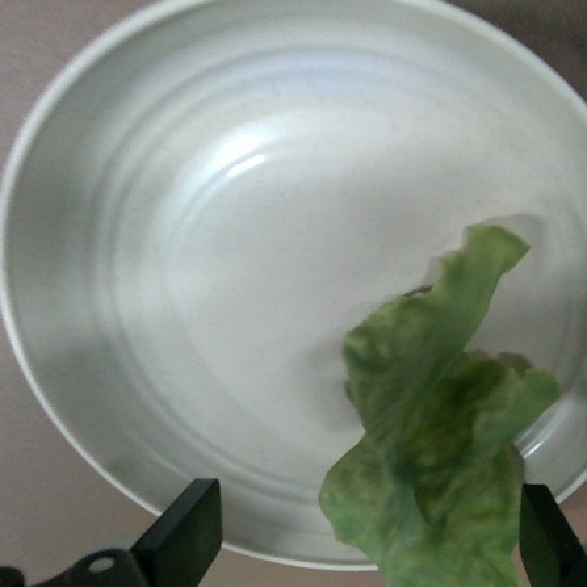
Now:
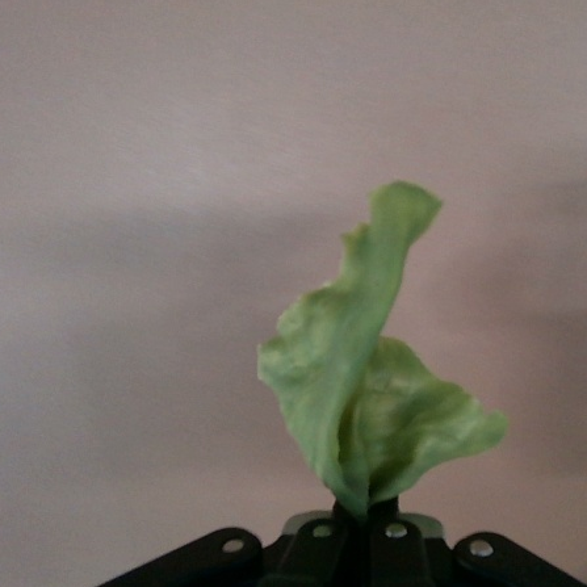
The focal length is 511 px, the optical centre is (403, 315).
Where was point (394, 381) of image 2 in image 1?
moved
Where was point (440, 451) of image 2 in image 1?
moved
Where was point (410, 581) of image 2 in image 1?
on the gripper
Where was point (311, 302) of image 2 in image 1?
moved
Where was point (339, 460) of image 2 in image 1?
moved
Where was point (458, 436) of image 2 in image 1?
moved
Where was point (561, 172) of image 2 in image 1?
out of view
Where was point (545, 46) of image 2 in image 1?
out of view
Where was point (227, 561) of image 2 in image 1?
on the gripper
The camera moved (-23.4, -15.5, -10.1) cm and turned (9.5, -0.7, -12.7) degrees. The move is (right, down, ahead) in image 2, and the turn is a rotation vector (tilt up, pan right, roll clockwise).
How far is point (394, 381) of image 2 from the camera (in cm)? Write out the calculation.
Same point in image 1: it moved, so can't triangulate
Depth by eye ≈ 13.4 cm
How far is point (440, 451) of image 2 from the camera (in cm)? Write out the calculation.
Same point in image 1: it moved, so can't triangulate
Depth by eye ≈ 13.4 cm
